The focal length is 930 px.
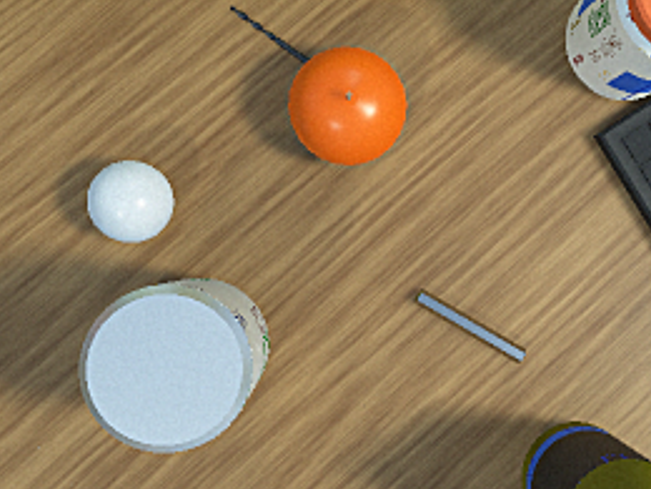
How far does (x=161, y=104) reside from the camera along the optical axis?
534 mm

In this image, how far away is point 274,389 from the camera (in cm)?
53.2

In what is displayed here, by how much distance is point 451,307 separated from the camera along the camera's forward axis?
20.68 inches

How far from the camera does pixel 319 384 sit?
0.531 meters

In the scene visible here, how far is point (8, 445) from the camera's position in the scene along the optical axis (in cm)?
53.4
